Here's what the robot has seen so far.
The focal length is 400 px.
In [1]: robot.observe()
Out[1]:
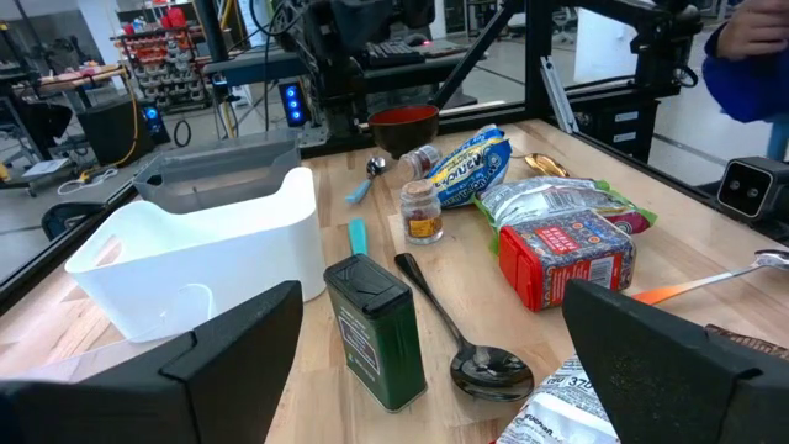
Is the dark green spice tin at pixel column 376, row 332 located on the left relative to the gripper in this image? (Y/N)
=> Y
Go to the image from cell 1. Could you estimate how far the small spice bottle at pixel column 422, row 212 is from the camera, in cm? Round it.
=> 40 cm
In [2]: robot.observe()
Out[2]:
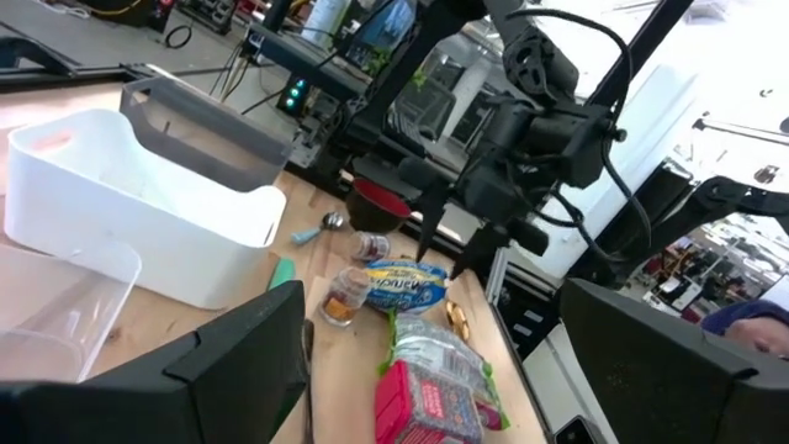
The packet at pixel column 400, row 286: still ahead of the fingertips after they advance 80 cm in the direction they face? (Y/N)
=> N
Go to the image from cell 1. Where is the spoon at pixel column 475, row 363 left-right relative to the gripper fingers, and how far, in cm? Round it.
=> right by 4 cm
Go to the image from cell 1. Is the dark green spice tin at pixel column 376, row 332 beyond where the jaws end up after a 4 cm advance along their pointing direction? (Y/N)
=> Y
